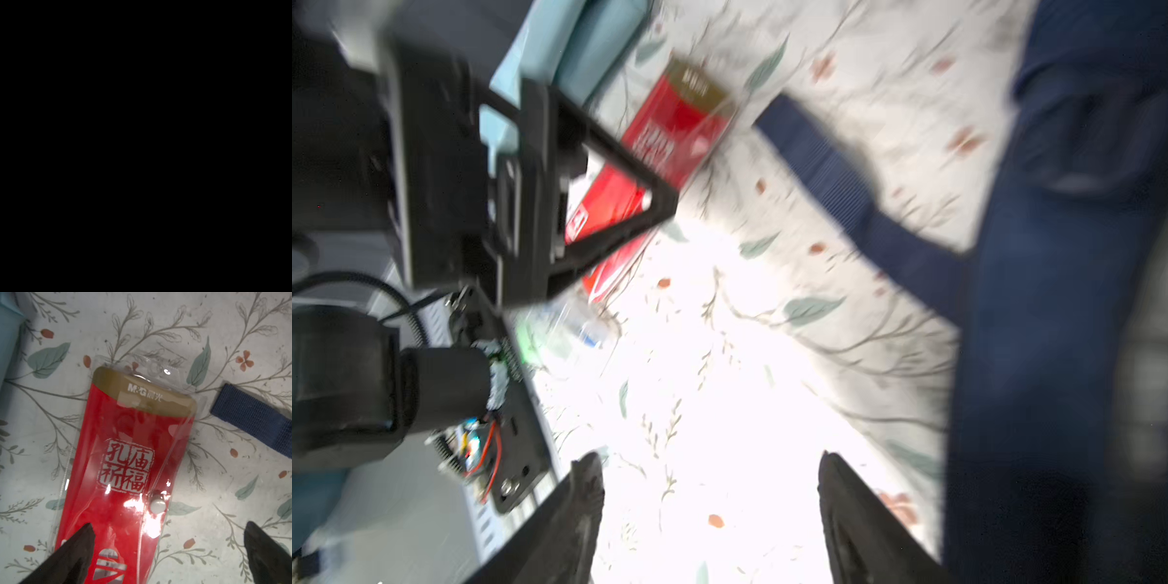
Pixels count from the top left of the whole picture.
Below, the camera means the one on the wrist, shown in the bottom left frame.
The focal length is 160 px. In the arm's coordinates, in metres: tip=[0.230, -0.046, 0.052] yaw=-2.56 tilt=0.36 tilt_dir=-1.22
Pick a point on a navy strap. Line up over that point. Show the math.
Navy strap: pixel (263, 423)
Spot straight below the gripper: (162, 501)
Offset right in the picture ≈ 0.079 m
Offset up in the picture ≈ 0.056 m
Picture right, in the arm's axes = (cos(yaw), sin(yaw)) = (cos(-2.56), sin(-2.56)) = (-0.836, -0.549)
Picture up, in the arm's axes = (-sin(yaw), cos(yaw)) = (0.549, -0.836)
Move = offset right × picture right + offset up × picture up = 0.079 × (-0.836, -0.549) + 0.056 × (0.549, -0.836) = (-0.035, -0.090) m
Target = tip + move = (0.230, -0.046) + (-0.035, -0.090) = (0.195, -0.136) m
Distance to move = √((-0.035)² + (-0.090)²) = 0.097 m
Lined up already (within 0.02 m)? 0.097 ≥ 0.02, so no
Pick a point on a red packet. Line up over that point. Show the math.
Red packet: pixel (127, 448)
Spot straight below the gripper: (162, 501)
Offset right in the picture ≈ -0.026 m
Offset up in the picture ≈ 0.040 m
Picture right, in the arm's axes = (cos(yaw), sin(yaw)) = (cos(-2.56), sin(-2.56)) = (-0.836, -0.549)
Picture up, in the arm's axes = (-sin(yaw), cos(yaw)) = (0.549, -0.836)
Move = offset right × picture right + offset up × picture up = -0.026 × (-0.836, -0.549) + 0.040 × (0.549, -0.836) = (0.044, -0.019) m
Target = tip + move = (0.230, -0.046) + (0.044, -0.019) = (0.274, -0.065) m
Distance to move = √(0.044² + (-0.019)²) = 0.048 m
Lined up already (within 0.02 m)? 0.048 ≥ 0.02, so no
